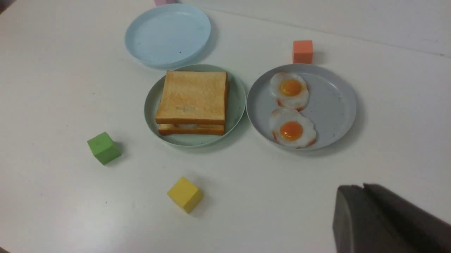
1. What's the actual width across the egg at [291, 127]?
The egg at [291, 127] measures 3.0 inches across.
